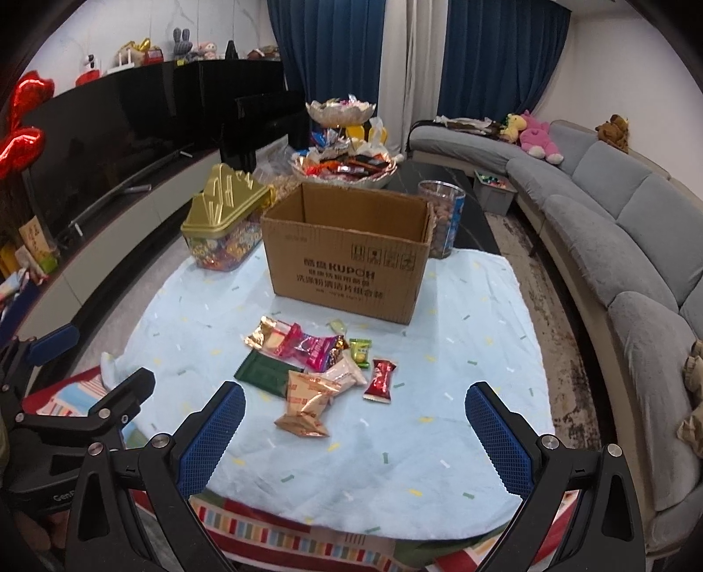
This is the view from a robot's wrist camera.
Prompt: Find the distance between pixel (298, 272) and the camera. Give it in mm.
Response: 399 mm

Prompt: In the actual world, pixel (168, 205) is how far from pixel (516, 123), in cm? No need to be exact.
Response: 281 cm

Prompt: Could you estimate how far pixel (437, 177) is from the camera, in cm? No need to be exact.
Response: 94 cm

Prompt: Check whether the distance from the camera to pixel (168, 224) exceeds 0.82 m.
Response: yes

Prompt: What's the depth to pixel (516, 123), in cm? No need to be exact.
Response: 177 cm

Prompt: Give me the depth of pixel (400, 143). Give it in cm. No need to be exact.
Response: 229 cm

